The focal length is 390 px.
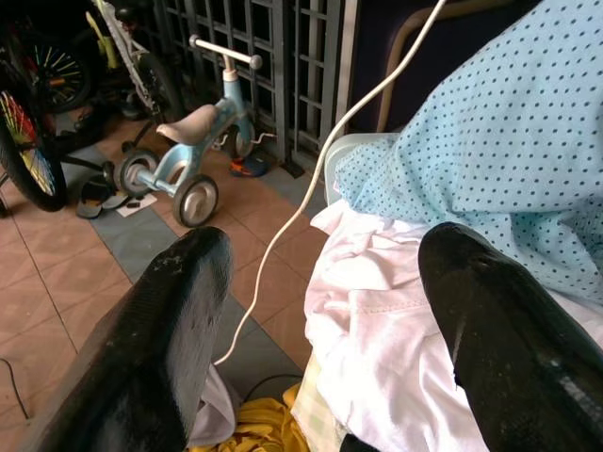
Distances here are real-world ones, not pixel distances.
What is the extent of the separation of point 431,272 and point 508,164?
0.638 ft

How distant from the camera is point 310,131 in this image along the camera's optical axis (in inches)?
51.55

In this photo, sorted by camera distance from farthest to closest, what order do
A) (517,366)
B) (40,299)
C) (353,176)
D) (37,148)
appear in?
(37,148), (40,299), (353,176), (517,366)

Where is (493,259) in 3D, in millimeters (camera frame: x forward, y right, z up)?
(75, 38, -7)

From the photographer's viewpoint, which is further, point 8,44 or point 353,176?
point 8,44

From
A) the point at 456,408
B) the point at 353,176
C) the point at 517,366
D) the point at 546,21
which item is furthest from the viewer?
the point at 353,176

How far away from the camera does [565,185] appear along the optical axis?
0.230m

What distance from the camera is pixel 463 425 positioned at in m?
0.183

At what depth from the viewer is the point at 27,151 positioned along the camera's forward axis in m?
1.143

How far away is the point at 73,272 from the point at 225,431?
25.87 inches

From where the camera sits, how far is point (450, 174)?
287mm

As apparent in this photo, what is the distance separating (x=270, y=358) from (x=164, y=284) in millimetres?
879

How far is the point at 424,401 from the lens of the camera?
7.49 inches

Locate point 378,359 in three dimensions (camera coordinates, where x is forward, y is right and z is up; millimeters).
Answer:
(200, 39, -71)

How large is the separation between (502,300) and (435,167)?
9.86 inches

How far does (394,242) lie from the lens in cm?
30.2

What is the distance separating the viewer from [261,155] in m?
1.410

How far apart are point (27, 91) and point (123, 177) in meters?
0.399

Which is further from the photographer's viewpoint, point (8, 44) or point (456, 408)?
point (8, 44)

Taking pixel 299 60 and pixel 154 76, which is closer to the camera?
pixel 299 60

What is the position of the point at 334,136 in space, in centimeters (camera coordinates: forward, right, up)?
(44.8, 3.4, 10.5)

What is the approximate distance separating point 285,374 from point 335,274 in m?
0.658

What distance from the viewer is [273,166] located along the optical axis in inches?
55.23
